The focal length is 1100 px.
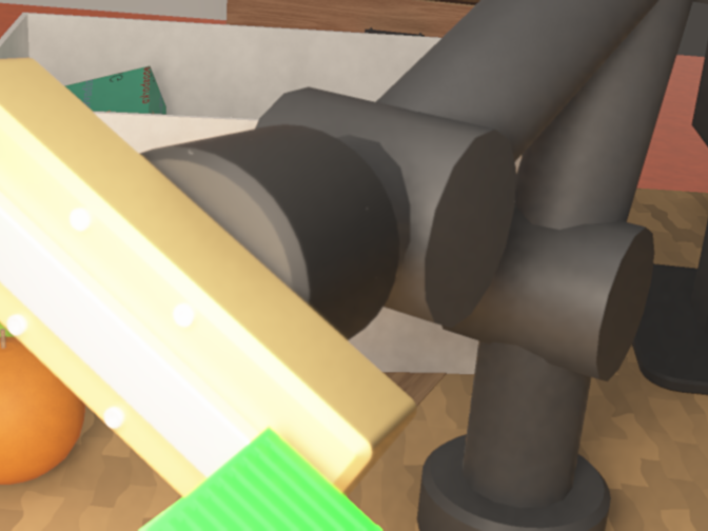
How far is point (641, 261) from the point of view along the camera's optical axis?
1.679ft

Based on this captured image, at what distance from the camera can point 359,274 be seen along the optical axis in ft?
1.03

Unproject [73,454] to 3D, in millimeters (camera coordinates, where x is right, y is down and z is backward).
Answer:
(-157, 106, -624)

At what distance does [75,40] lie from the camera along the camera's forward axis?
92.1cm

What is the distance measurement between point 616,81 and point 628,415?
0.28 m

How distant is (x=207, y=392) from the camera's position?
0.25m

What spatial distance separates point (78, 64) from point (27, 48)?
41mm

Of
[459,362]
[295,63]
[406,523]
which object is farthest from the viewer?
[295,63]

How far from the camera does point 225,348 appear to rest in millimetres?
253

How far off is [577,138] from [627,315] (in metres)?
0.09

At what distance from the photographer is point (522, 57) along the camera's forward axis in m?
0.43

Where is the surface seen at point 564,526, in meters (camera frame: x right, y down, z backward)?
(0.102, 0.127, -0.532)

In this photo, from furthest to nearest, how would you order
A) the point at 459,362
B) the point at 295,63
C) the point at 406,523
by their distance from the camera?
the point at 295,63 → the point at 459,362 → the point at 406,523

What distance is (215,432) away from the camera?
0.826 ft

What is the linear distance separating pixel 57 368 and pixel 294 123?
0.527 feet

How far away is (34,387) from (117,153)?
1.022ft

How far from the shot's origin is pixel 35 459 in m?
0.57

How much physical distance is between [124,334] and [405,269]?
0.14 m

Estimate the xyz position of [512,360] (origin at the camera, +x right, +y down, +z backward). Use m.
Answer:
(0.075, 0.045, -0.517)

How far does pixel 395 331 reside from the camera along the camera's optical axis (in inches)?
28.66

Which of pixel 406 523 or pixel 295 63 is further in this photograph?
pixel 295 63
